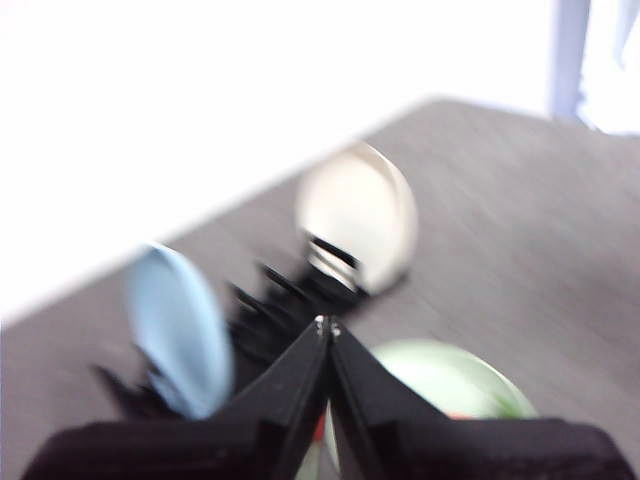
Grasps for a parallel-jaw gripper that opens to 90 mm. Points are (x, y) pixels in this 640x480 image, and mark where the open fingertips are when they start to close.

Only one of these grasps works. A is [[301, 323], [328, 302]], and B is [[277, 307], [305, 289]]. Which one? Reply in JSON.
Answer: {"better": "B", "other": "off_balance"}

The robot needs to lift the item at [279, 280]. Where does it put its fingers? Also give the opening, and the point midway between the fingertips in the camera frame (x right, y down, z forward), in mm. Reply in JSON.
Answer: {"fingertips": [[271, 302], [289, 278]], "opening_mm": 51, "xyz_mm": [-64, 68, 618]}

